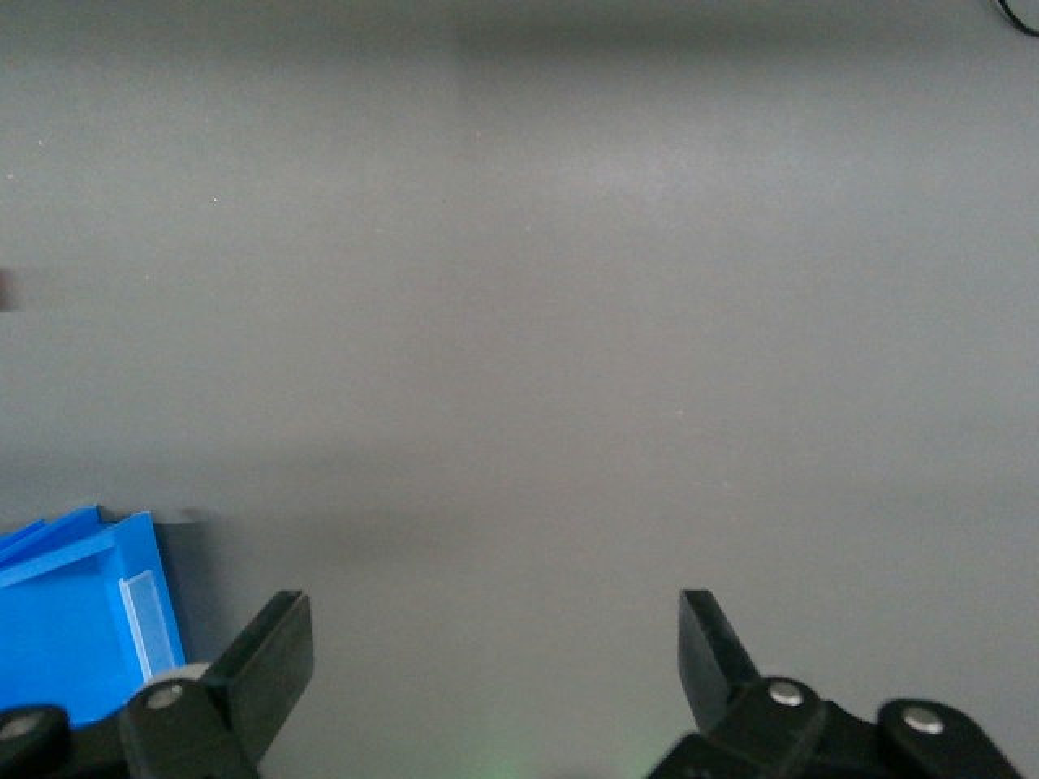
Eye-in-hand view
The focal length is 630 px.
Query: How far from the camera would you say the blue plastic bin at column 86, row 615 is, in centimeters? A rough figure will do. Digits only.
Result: 61
